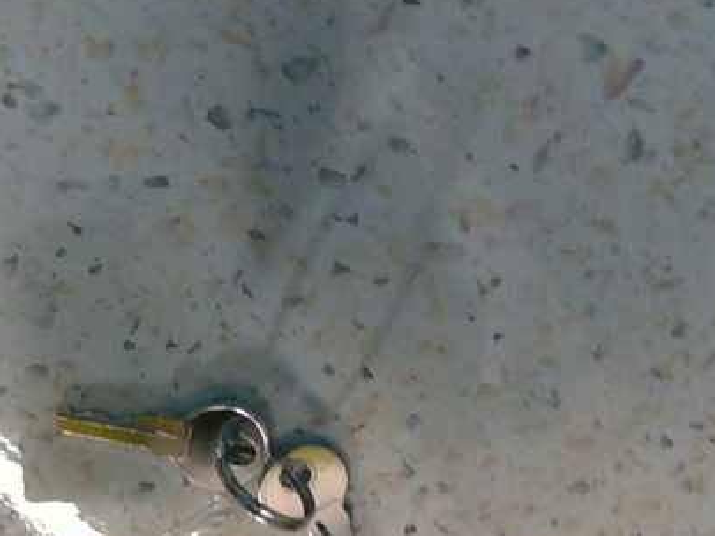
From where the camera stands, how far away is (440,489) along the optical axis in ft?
0.35

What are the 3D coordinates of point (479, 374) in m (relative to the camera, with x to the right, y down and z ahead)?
(0.018, 0.016, 0.103)

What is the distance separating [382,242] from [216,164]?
0.96 inches

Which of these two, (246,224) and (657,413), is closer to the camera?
(246,224)

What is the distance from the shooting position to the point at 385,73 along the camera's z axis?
89 millimetres

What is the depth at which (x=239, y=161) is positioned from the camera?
0.09 metres

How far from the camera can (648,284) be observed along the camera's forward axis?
4.09 inches

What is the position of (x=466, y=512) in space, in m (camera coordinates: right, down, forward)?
(0.018, 0.040, 0.110)

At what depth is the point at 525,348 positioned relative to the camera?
0.340 ft

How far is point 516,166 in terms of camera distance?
0.10m

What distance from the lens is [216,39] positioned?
0.08 m

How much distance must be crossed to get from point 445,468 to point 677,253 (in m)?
0.05

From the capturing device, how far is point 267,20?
3.33 inches

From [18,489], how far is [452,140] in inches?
3.12

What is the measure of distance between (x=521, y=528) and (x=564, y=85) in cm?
7.0

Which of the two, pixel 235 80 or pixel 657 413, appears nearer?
pixel 235 80
